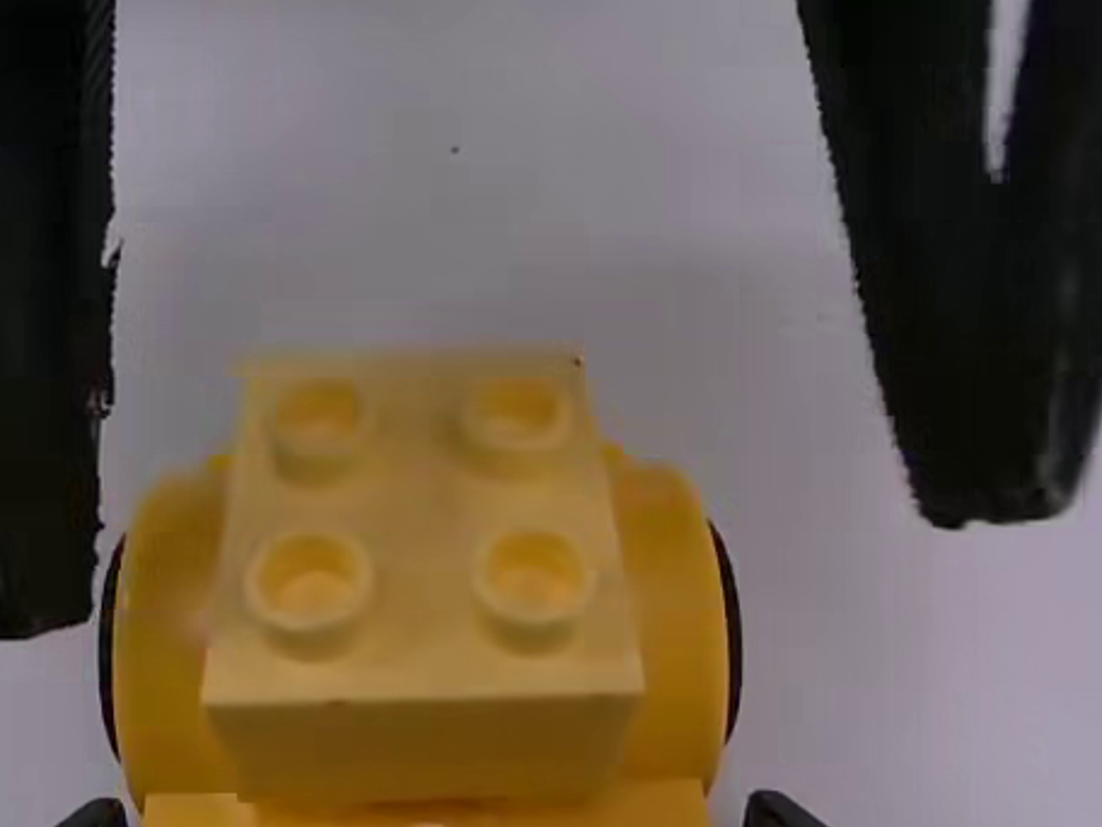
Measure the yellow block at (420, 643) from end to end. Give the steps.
Physical size ~ 3.8 cm
Opposite edges: (415, 357), (423, 799)
Size in the image = sqrt((423 - 415)**2 + (799 - 357)**2) = 442 px
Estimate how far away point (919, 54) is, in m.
0.075
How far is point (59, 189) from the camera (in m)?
0.073
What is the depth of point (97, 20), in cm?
8.1
